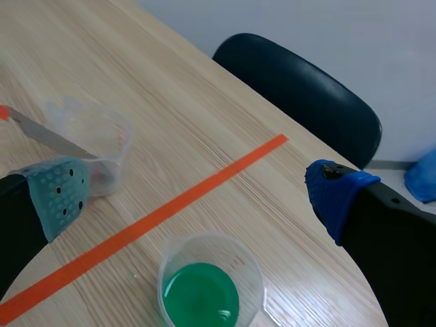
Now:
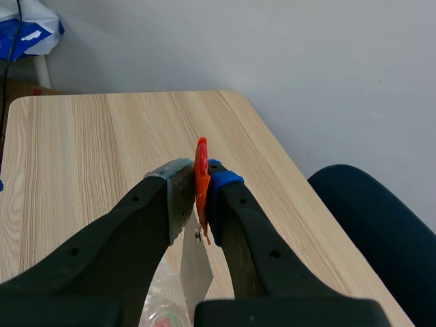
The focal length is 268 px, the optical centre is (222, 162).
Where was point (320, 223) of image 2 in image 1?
[229, 85]
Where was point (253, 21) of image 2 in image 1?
out of view
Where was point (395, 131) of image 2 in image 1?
[281, 14]
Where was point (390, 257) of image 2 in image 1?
[291, 98]
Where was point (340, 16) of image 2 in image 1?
out of view
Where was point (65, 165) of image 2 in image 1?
out of view
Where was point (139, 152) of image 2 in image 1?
[24, 52]
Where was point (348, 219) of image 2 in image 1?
[253, 80]
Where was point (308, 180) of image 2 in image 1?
[212, 58]
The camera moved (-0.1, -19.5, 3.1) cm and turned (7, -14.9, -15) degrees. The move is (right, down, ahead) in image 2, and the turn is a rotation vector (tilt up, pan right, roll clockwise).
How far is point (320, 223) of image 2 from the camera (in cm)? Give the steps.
In image 1: (229, 85)
Lens distortion: small
Corrected for the turn = (229, 85) rotated by (-7, 14.9, 15) degrees = (315, 130)
Disparity in y = 130 - 223 = -93 px
Pixels from centre = 130 - 162 = -32 px
Depth = (focal length * move down - pixels from centre * move ahead) / disparity = (268 * (-19.5) - (-32) * 3.1) / (-93) = (-5226 - (-99.2)) / (-93) = -5126.8 / (-93) = 55.1 cm
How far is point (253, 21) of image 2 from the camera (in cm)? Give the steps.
In image 1: out of view, so can't triangulate
Estimated depth: about 68.7 cm
